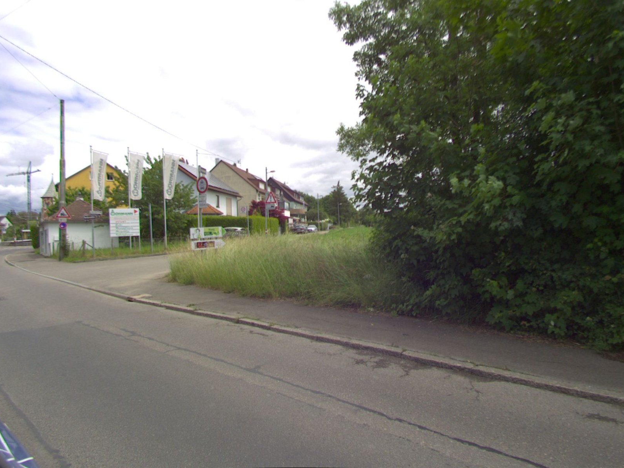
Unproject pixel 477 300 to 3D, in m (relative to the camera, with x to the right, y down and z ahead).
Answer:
(2.80, 1.10, 6.67)

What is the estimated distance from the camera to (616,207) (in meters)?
4.73

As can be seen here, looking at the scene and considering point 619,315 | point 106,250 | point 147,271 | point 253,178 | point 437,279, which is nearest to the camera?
point 619,315

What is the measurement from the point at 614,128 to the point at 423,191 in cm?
244

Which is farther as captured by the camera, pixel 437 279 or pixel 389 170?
pixel 437 279

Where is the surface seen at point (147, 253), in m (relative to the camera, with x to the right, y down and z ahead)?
(-10.27, 1.18, 23.99)

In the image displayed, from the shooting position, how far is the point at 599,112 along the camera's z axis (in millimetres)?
4598

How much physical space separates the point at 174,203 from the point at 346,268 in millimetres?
26412

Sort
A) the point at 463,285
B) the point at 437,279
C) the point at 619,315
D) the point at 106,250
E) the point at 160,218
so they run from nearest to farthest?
the point at 619,315 < the point at 463,285 < the point at 437,279 < the point at 106,250 < the point at 160,218

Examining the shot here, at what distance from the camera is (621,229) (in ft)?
15.9

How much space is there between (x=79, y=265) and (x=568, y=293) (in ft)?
73.8

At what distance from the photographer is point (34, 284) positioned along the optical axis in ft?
44.2

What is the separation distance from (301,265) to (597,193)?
5769 millimetres

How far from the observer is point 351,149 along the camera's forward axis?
8.63 meters

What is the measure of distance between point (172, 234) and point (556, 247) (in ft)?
103

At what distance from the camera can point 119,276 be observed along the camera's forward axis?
15.1m

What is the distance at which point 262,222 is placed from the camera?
4151 centimetres

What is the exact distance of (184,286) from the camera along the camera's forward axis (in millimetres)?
11249

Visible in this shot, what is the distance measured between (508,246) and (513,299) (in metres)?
0.75

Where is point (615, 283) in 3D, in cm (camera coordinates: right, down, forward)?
(368, 58, 483)

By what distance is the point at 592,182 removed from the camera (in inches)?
188

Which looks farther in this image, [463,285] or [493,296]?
[493,296]

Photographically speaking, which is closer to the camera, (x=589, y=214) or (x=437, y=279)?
(x=589, y=214)
